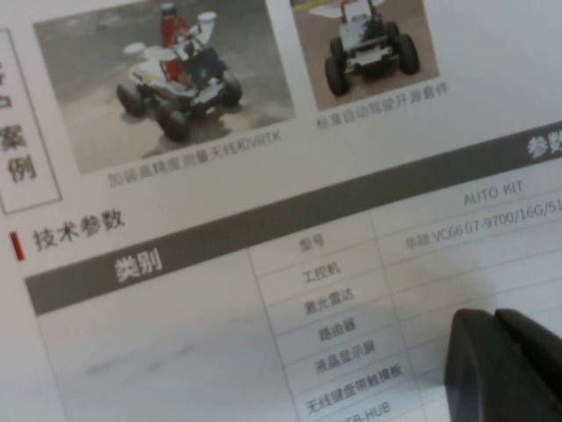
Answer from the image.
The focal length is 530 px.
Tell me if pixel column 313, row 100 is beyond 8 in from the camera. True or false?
False
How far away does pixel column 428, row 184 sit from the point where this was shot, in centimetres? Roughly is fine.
12 cm
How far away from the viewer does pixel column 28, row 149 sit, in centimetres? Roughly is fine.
11 cm
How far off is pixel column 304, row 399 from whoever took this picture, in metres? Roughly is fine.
0.11 m
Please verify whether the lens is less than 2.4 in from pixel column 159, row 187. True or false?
False
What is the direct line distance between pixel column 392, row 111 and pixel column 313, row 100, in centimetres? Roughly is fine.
2 cm
